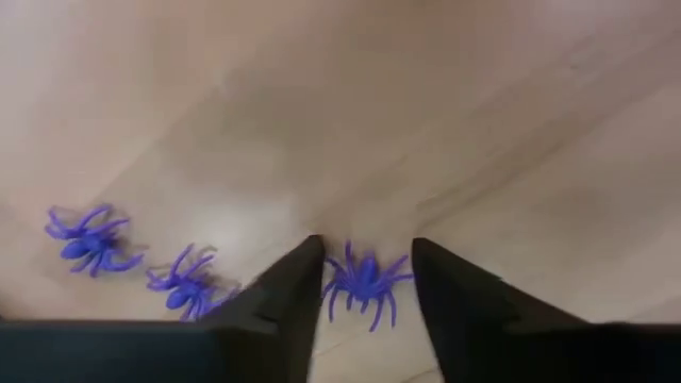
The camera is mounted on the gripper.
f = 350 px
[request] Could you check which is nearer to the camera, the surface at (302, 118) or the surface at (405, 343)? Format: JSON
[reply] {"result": "surface at (302, 118)"}
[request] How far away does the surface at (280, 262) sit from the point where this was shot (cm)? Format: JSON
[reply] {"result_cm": 8.4}
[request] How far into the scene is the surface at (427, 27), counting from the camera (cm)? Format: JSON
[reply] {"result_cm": 7.2}
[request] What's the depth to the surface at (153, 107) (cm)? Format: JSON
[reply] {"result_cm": 8.5}
